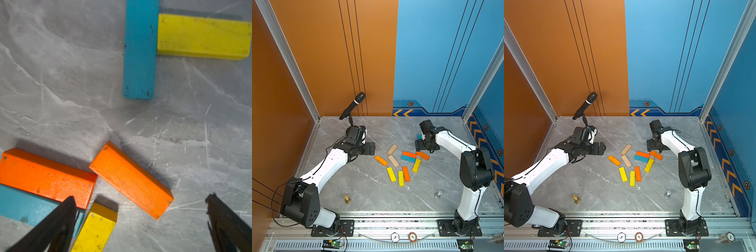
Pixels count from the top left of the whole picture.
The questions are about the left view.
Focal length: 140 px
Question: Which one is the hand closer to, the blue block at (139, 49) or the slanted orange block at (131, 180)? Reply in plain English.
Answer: The slanted orange block — that one's closer.

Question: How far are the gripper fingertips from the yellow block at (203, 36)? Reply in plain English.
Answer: 5.6 in in a straight line.

